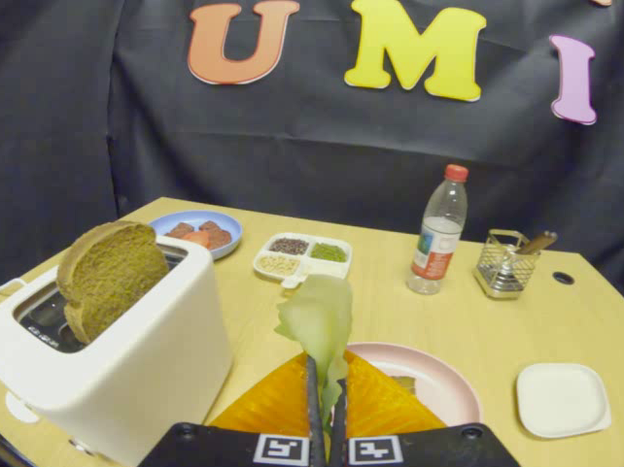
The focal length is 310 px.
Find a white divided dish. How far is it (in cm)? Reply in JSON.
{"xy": [302, 256], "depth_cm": 53.1}
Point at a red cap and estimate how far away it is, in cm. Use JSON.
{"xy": [456, 174], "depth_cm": 42.6}
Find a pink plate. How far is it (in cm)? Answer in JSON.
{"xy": [433, 375], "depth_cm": 29.1}
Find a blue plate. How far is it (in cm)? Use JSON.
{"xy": [200, 231], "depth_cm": 54.0}
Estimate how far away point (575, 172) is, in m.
0.749
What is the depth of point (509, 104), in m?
0.710
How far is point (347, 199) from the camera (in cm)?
83.3
